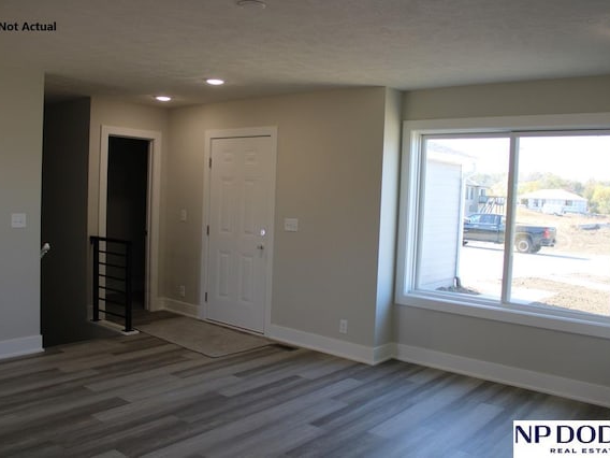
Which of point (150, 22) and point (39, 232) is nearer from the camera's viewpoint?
point (150, 22)

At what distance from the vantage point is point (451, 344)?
4.88 m

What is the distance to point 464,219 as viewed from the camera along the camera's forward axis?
16.5ft

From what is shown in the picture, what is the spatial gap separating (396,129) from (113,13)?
275 cm

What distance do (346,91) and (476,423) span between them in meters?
3.01

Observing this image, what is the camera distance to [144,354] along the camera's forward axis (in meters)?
5.04

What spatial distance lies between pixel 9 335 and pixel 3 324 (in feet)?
0.37

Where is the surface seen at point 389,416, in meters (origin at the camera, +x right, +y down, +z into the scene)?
(0.58, 1.29, 3.79)

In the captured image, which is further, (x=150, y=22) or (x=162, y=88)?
(x=162, y=88)

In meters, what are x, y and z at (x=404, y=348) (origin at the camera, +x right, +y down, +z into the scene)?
(0.93, 1.12, 5.15)

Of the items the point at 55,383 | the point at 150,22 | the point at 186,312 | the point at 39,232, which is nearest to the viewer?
the point at 150,22

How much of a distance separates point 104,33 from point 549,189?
3544 mm

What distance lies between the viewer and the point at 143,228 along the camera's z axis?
834 centimetres

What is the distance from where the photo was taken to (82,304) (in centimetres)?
621

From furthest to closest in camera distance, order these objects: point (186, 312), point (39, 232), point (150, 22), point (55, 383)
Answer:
point (186, 312), point (39, 232), point (55, 383), point (150, 22)

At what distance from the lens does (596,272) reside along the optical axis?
14.1 ft

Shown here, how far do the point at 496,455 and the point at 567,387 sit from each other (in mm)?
1366

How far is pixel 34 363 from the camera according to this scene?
459 centimetres

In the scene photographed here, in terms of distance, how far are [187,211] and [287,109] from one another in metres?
1.94

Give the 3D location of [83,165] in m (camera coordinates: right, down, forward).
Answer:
(-2.47, -0.71, 6.18)

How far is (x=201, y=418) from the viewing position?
11.9 feet

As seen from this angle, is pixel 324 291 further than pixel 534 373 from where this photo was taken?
Yes

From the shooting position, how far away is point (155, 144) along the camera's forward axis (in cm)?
680
